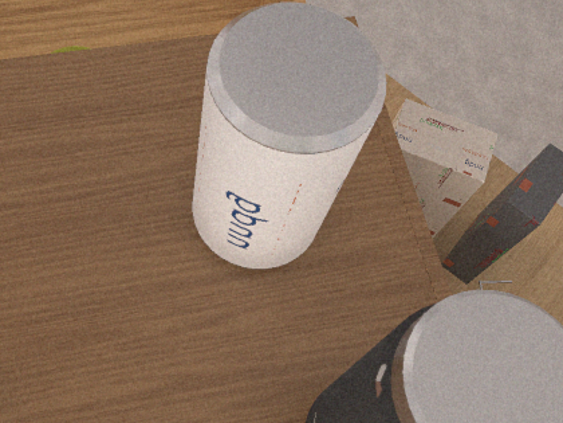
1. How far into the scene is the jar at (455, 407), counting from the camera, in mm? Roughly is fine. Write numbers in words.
one hundred ninety-two millimetres
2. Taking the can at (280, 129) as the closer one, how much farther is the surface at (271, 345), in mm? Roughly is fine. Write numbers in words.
ninety-two millimetres
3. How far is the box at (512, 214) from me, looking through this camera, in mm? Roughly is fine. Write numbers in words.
seven hundred seven millimetres
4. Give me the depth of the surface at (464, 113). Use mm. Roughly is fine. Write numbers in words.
one thousand nine hundred thirty-eight millimetres
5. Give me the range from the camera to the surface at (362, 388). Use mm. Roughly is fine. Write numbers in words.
two hundred twenty-six millimetres
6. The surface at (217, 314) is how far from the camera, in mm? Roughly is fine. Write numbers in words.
three hundred thirty-six millimetres
